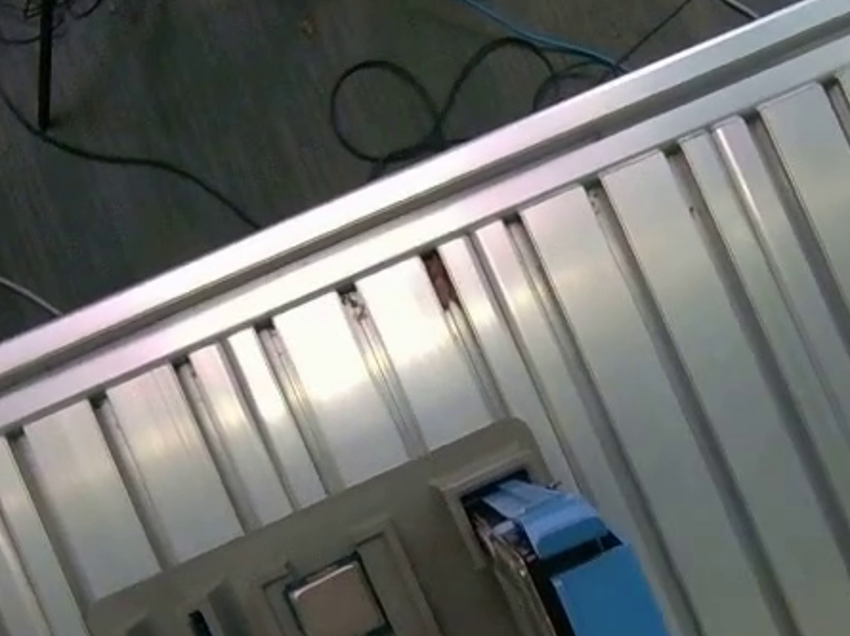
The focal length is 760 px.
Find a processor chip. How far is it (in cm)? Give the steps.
Location: (337, 604)
Edge pixels: (300, 626), (373, 593)
Size in the image = √((373 − 300)² + (626 − 593)²) = 80 px
True size ≈ 3.3 cm
Depth = focal length × true size ÷ size in the image = 760 × 3.3 ÷ 80 = 31.4 cm
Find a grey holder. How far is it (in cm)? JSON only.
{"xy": [218, 575], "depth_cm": 32.2}
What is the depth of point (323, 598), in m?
0.31
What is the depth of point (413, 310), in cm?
33.6
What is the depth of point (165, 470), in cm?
33.3
